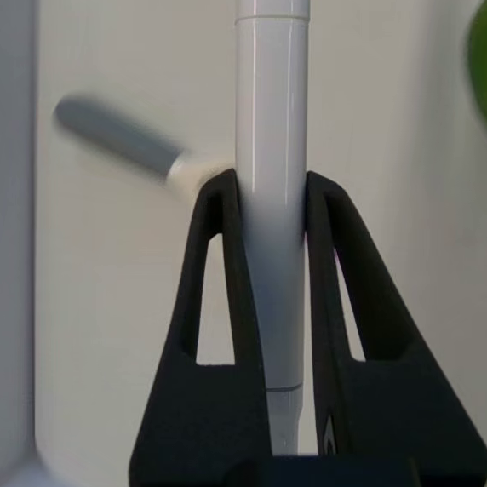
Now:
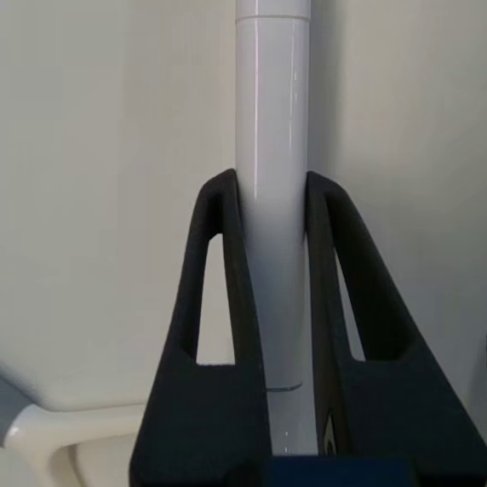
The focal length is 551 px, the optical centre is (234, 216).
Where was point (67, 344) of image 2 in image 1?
[206, 121]
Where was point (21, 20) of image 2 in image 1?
out of view
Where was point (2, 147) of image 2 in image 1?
out of view
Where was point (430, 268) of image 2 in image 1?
[445, 29]
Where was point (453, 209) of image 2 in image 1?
out of view
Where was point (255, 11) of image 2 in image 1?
moved
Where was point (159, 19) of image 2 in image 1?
out of view
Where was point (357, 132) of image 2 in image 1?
out of view
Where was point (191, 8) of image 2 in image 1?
out of view
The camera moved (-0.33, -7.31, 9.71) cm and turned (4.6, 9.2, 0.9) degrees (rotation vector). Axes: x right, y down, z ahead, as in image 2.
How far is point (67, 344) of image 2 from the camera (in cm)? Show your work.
Match in image 1: (206, 121)
Lens distortion: small
Without the rotation = (206, 121) rotated by (-4.6, -9.2, -0.9) degrees = (115, 166)
Disparity in y = 166 - 344 = -178 px
Pixels from centre = 166 - 216 = -50 px
Depth = (focal length * move down - pixels from centre * move ahead) / disparity = (551 * (-7.31) - (-50) * 9.71) / (-178) = (-4027.81 - (-485.5)) / (-178) = -3542.31 / (-178) = 19.9 cm
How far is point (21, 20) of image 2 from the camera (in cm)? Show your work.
Match in image 1: out of view, so can't triangulate
Depth by eye ~ 18.2 cm
